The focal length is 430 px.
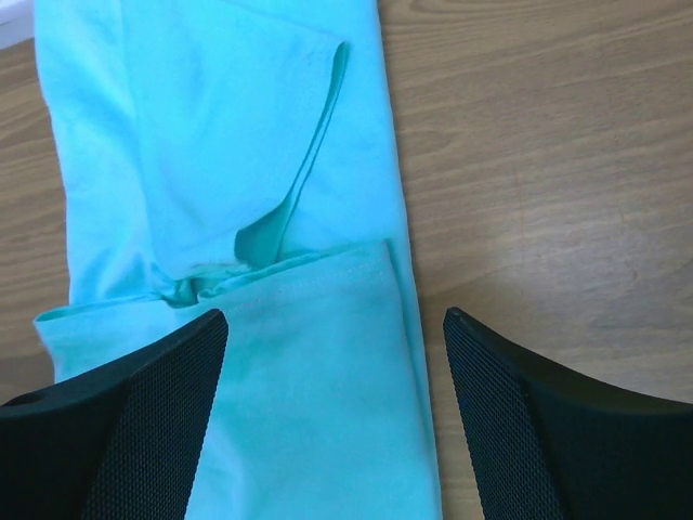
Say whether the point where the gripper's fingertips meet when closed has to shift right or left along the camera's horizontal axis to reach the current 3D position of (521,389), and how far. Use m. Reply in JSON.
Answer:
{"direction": "right", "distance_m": 0.040}

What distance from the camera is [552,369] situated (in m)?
0.090

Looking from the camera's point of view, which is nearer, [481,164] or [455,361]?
[455,361]

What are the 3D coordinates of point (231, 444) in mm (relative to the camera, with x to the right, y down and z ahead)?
(-66, 102, 236)

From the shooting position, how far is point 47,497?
6.4cm

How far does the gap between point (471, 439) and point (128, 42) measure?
0.288 metres

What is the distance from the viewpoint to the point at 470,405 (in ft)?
0.388

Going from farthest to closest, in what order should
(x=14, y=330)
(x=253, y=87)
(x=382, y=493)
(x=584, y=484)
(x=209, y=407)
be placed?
(x=14, y=330)
(x=253, y=87)
(x=382, y=493)
(x=209, y=407)
(x=584, y=484)

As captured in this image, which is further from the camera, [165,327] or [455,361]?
[165,327]

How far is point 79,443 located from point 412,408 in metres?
0.166

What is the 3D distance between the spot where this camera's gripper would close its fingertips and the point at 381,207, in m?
0.093

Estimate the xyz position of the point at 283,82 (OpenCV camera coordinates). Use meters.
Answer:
(-0.036, -0.098, 0.232)

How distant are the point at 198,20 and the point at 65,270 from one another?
18.9 cm

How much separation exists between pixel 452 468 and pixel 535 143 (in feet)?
0.567

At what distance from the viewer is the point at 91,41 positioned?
264mm

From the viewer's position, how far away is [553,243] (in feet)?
0.688

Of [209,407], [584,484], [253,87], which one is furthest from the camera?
[253,87]

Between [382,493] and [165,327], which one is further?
[165,327]

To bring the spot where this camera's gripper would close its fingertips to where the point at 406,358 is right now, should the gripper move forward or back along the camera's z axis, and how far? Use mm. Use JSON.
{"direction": "forward", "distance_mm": 64}

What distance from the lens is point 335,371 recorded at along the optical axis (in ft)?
0.725

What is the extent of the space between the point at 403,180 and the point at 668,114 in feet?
0.417

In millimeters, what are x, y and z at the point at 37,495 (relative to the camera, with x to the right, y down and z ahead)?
(-46, 34, 62)

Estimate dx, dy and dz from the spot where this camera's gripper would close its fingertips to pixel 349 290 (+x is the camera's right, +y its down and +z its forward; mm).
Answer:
(6, -5, 70)

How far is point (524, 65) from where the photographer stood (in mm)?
214

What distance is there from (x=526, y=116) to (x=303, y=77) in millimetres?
119

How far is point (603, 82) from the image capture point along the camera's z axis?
0.669ft

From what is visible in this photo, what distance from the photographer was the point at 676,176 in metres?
0.195
